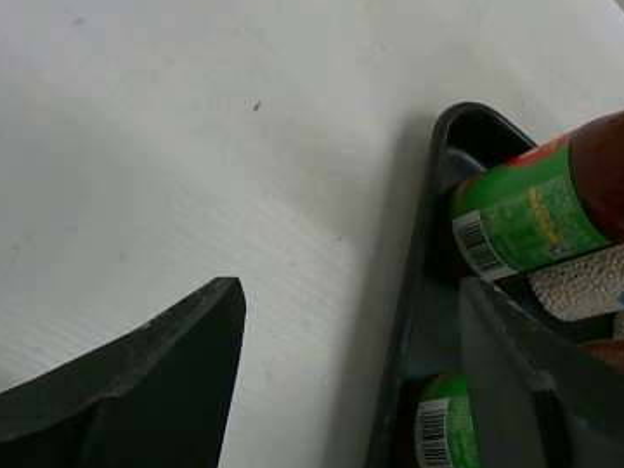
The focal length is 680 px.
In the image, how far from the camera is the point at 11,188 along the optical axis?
0.714 feet

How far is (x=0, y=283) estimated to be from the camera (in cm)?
20.8

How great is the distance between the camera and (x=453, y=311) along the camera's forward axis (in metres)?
0.32

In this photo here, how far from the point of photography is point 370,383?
0.28 metres

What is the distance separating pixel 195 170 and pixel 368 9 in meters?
0.15

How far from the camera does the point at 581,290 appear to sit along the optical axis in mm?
335

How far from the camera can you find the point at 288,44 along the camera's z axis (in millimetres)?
307

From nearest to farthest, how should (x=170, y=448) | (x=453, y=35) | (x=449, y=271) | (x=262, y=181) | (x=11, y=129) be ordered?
(x=170, y=448) < (x=11, y=129) < (x=262, y=181) < (x=449, y=271) < (x=453, y=35)

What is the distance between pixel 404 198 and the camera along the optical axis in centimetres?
32.0

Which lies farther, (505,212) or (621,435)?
(505,212)

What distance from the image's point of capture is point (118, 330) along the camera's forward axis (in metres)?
0.22

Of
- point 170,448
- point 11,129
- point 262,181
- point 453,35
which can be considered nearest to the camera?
point 170,448

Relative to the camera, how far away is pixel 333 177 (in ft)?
0.98

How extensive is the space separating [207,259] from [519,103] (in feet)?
0.80

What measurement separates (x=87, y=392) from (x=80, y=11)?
0.20 metres

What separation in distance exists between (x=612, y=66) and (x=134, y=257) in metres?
0.42

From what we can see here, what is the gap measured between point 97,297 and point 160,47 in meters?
0.10

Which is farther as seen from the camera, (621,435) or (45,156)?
(45,156)

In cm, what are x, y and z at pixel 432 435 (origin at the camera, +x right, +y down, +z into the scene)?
(4.6, 7.6, 25.3)

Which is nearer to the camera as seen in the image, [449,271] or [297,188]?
[297,188]

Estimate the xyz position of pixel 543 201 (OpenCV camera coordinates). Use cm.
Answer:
(9.5, -1.3, 26.9)

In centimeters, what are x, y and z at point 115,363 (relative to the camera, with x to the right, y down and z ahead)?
(-2.7, 1.8, 9.8)

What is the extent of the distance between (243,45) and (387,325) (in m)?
0.14
